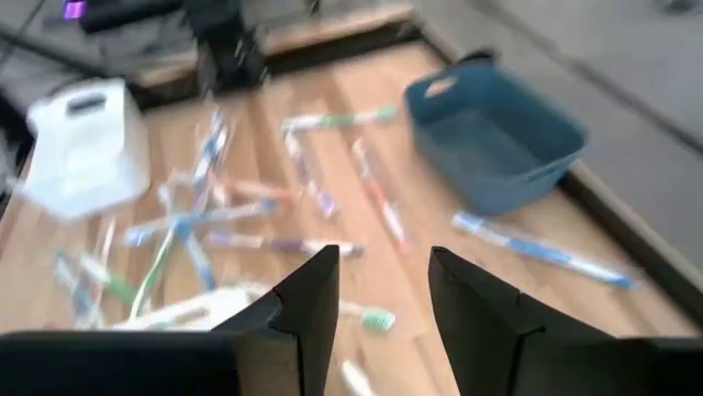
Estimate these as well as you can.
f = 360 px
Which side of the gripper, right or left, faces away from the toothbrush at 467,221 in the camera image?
left
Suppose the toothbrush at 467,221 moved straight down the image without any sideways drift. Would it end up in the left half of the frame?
no
